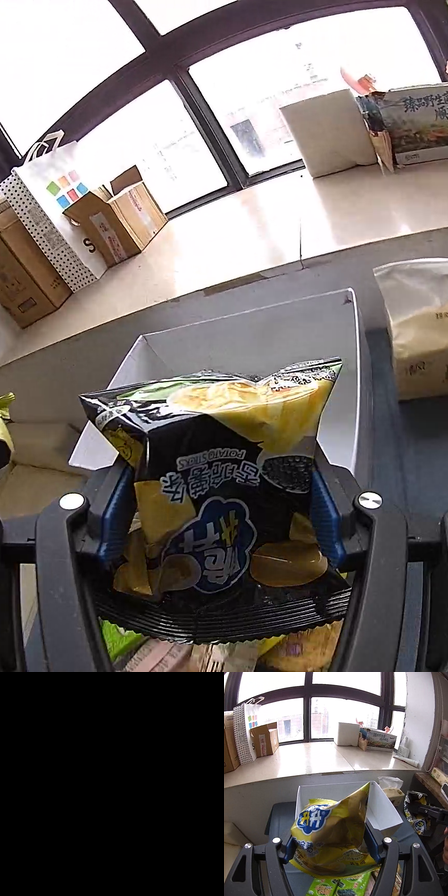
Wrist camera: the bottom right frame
Query: The yellow potato-stick bag at x=334, y=832 or the printed box at x=380, y=740: which one is farther away from the camera?
Result: The printed box.
Query: checking depth order, the open white box at x=384, y=810 or the spot at pixel x=261, y=802 nearer the camera?
Result: The open white box at x=384, y=810.
Query: Which of these two is further from the camera: the spot at pixel x=372, y=776, the spot at pixel x=291, y=845?
Result: The spot at pixel x=372, y=776.
Query: Camera-wise, the spot at pixel x=247, y=782 or the spot at pixel x=379, y=742, which is closer?
Result: The spot at pixel x=247, y=782.
Query: Give me the range from the camera to the spot at pixel x=358, y=796. I need it in millimeters.
Result: 88 millimetres.
Query: How far apart are the printed box at x=380, y=740 and the open white box at x=384, y=810 in real space, point to point, in millimeters?
Result: 598 millimetres.
Query: Please estimate how far the yellow potato-stick bag at x=334, y=832 lies from the spot at pixel x=361, y=857. I need it in millimeters.
Result: 37 millimetres.
Query: What's the depth to the spot at pixel x=361, y=857, in millimeters?
Result: 76 millimetres.
